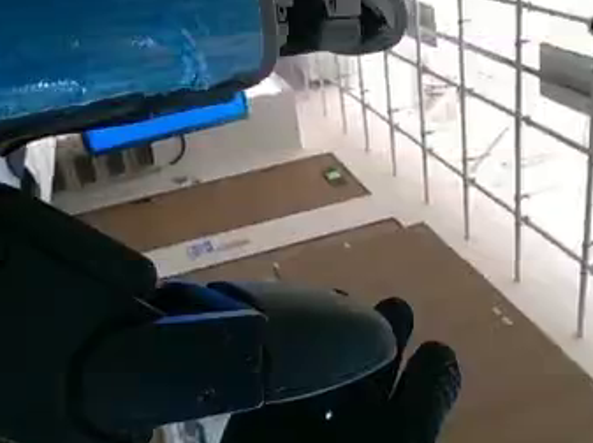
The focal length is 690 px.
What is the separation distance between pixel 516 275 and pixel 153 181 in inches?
105.01

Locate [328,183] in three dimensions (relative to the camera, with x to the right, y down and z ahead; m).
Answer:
(0.214, -0.259, 4.711)

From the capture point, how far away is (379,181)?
4.656 m

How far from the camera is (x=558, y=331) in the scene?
3185 millimetres

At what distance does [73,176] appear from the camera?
196.78 inches

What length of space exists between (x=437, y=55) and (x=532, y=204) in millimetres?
1109

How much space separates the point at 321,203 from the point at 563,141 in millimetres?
1621

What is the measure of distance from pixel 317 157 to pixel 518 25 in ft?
6.643

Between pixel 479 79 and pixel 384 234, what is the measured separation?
3.329 ft

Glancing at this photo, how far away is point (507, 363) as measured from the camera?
2935 millimetres

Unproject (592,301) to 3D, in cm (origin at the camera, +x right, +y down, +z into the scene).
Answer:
(142.3, 38.4, 335.9)

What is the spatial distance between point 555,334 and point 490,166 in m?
1.122

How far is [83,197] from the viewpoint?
4947 millimetres

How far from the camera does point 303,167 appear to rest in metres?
4.955

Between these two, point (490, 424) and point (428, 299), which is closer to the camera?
point (490, 424)

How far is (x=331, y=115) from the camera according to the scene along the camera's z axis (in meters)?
5.627

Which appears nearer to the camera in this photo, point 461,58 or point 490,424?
point 490,424

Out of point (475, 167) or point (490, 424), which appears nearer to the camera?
point (490, 424)

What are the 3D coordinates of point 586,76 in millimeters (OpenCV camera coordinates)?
(1286, -644, 3068)

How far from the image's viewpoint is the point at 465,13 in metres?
3.804

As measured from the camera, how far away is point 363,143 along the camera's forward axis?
5234 millimetres
